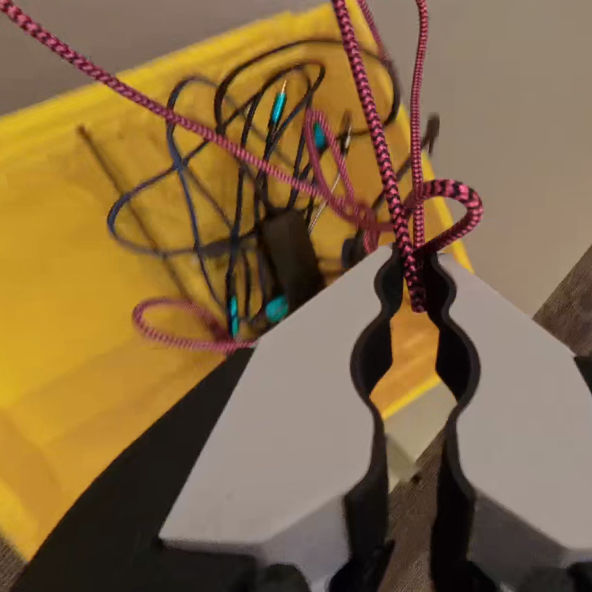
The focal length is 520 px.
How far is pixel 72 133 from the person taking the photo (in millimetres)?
276

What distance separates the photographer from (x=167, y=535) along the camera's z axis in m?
0.07

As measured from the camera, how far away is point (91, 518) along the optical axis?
0.241 feet

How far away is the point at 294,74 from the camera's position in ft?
1.07

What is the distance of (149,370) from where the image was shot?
369 millimetres

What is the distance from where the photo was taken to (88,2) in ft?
1.10

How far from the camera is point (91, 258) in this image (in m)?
0.35

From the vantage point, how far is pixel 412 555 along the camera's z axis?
124.5cm

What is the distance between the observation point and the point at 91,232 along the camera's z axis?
35.1 cm
